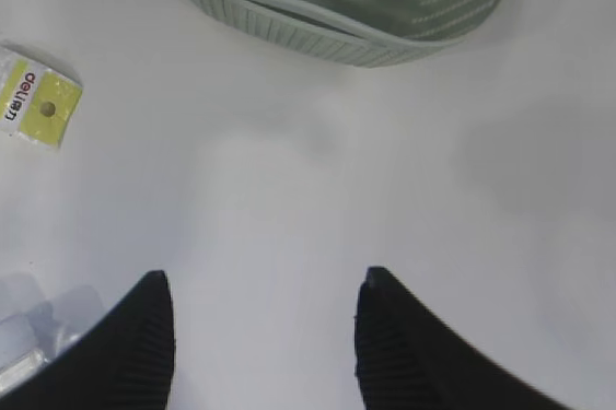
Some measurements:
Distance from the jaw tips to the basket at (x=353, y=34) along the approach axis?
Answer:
10 centimeters
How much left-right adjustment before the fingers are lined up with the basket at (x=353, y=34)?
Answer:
Right 4 centimeters
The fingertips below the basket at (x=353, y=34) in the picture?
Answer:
Yes
